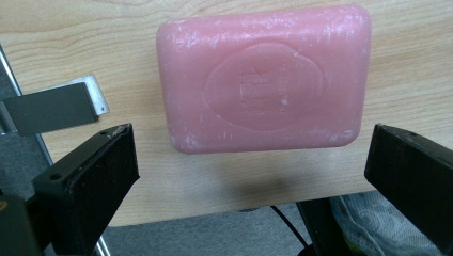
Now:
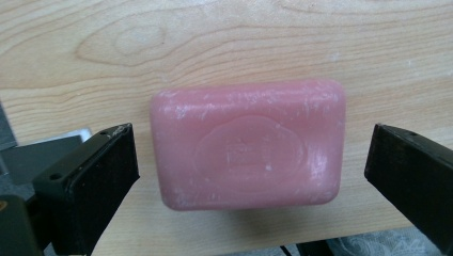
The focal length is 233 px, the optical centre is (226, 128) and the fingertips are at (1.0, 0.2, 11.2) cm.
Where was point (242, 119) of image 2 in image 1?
[258, 46]
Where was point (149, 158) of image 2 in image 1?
[155, 107]
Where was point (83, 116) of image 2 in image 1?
[88, 62]
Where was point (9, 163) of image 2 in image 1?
[13, 114]
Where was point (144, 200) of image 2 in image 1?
[152, 152]
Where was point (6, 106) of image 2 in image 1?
[8, 52]
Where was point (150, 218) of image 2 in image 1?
[157, 172]
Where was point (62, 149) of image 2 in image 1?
[66, 98]
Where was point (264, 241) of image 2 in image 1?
[275, 197]
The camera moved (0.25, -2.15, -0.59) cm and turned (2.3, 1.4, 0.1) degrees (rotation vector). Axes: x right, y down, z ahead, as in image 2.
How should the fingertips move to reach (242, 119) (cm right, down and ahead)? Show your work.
In image 1: (258, 46)
Lens distortion: small
With the camera's turn undone = (258, 46) rotated by (-2.3, -1.4, -0.1) degrees = (252, 57)
Shift in y = 57 − 119 = -62 px
Pixels from centre = 57 − 128 = -71 px
Depth = (focal length × move down − pixels from centre × move ahead) ÷ shift = (233 × (-2.15) − (-71) × (-0.59)) ÷ (-62) = (-500.95 − 41.89) ÷ (-62) = -542.84 ÷ (-62) = 8.8 cm
Right of the camera = (x − centre x) × depth ÷ focal length = (242 − 226) × 8.8 ÷ 233 = 0.6 cm
Down from the camera = (y − centre y) × depth ÷ focal length = (119 − 128) × 8.8 ÷ 233 = -0.3 cm
Offset = (right, down, depth) − fingertips = (0.6, -0.3, 8.8) − (1.0, 0.2, 11.2) = (-0.4, -0.5, -2.4) cm
Between the fingers? maybe
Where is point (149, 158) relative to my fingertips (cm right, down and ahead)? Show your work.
In image 1: (155, 107)
Lens distortion: small
With the camera's turn undone = (155, 107) rotated by (-2.3, -1.4, -0.1) degrees = (149, 116)
Shift in y = 116 − 158 = -42 px
Pixels from centre = 116 − 128 = -12 px
Depth = (focal length × move down − pixels from centre × move ahead) ÷ shift = (233 × (-2.15) − (-12) × (-0.59)) ÷ (-42) = (-500.95 − 7.08) ÷ (-42) = -508.03 ÷ (-42) = 12.1 cm
Right of the camera = (x − centre x) × depth ÷ focal length = (149 − 226) × 12.1 ÷ 233 = -4.0 cm
Down from the camera = (y − centre y) × depth ÷ focal length = (158 − 128) × 12.1 ÷ 233 = 1.6 cm
Offset = (right, down, depth) − fingertips = (-4.0, 1.6, 12.1) − (1.0, 0.2, 11.2) = (-5.0, 1.4, 0.9) cm
Between the fingers? no
